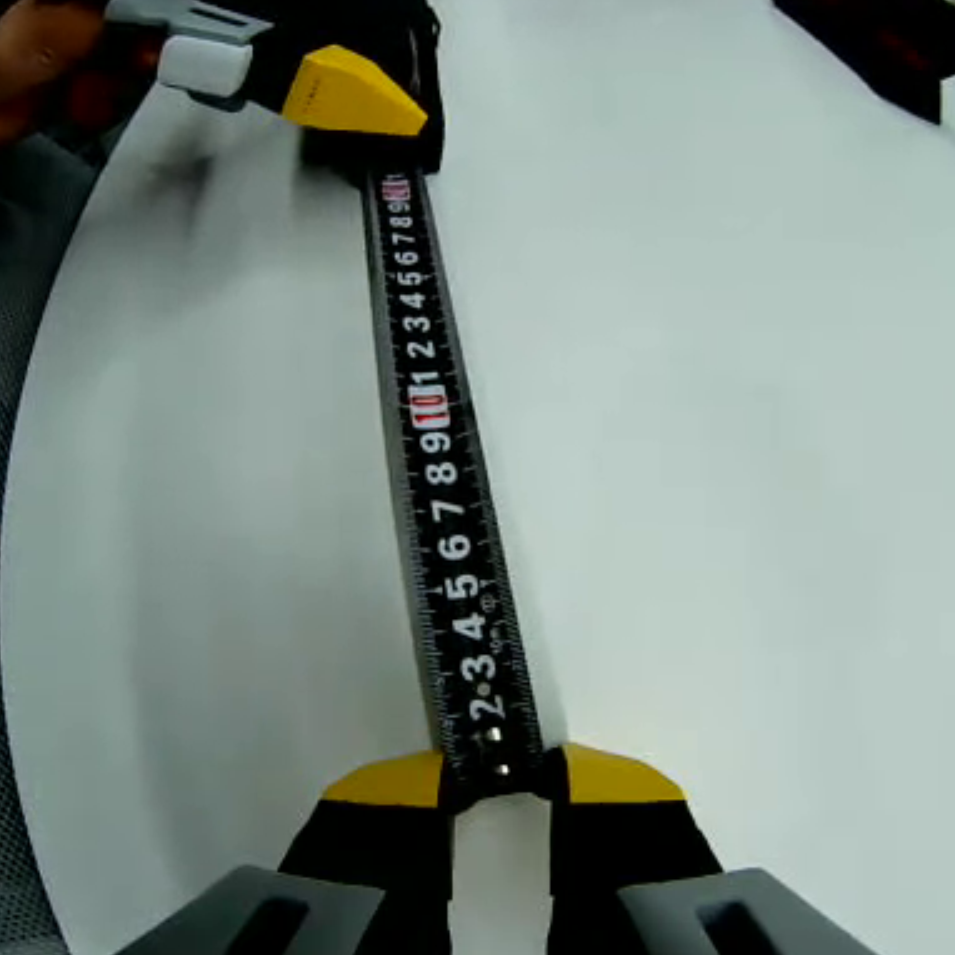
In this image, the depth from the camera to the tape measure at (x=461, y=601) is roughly 116 millimeters.
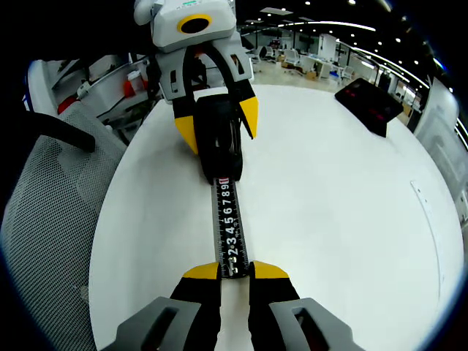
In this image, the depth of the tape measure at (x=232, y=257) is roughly 115 millimeters.
